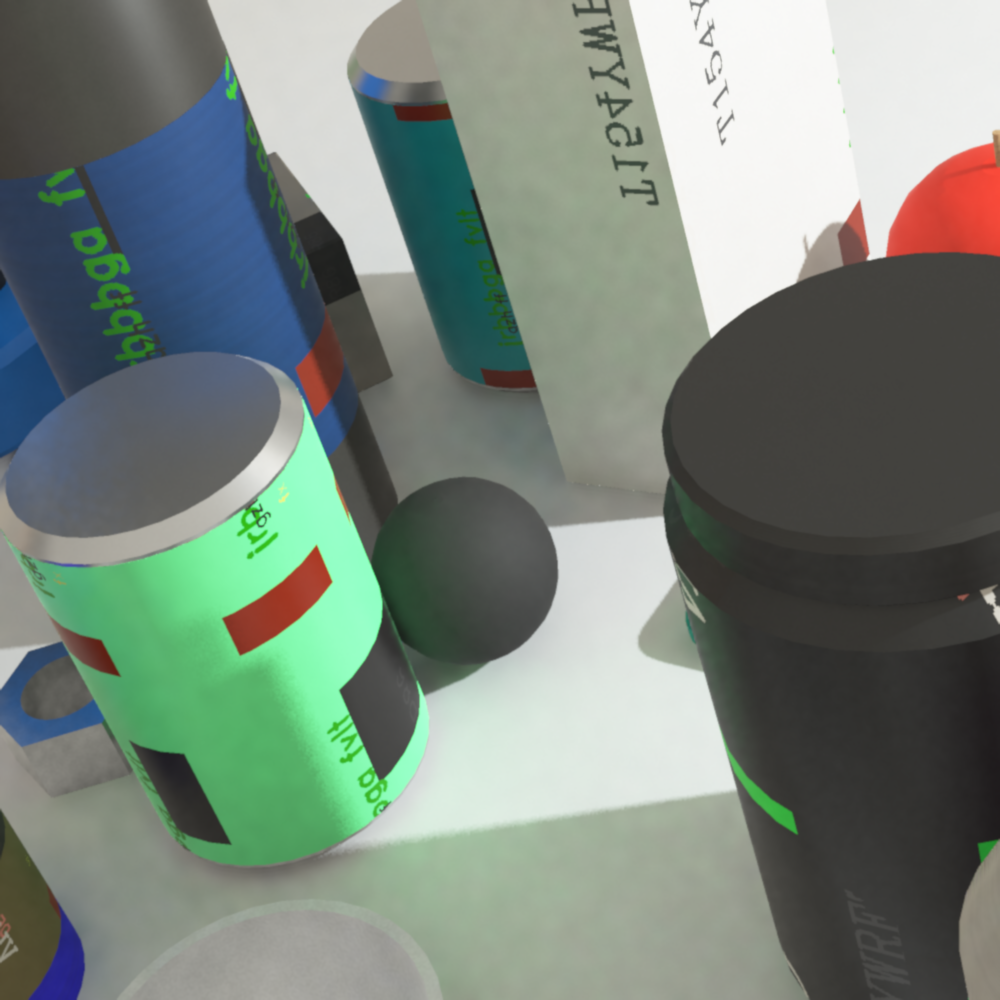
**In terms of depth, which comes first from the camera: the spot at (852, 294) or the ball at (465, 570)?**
the spot at (852, 294)

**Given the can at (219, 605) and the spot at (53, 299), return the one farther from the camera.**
the spot at (53, 299)

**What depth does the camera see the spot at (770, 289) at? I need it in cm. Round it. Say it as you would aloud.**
fifty-five centimetres

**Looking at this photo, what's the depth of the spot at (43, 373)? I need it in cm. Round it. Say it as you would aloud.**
sixty-seven centimetres

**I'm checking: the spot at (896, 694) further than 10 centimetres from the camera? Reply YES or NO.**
YES

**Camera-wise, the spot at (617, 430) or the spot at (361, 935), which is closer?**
the spot at (361, 935)

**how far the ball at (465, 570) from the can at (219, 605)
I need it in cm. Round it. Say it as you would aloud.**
eight centimetres

